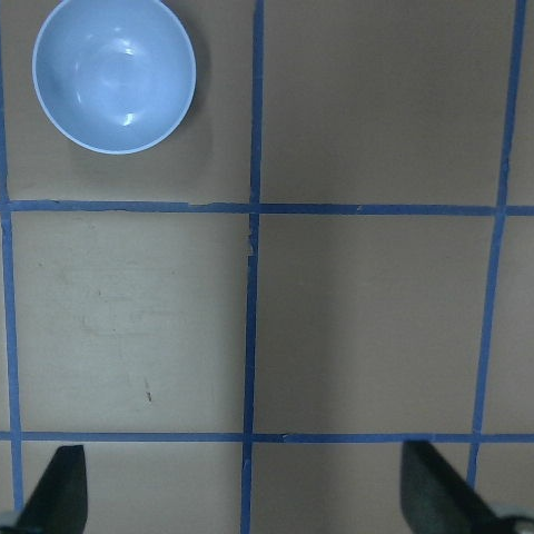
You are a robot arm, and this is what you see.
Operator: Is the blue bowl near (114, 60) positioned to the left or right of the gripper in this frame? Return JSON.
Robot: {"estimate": "left"}
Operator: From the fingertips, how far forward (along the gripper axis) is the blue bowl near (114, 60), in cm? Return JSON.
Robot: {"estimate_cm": 33.2}
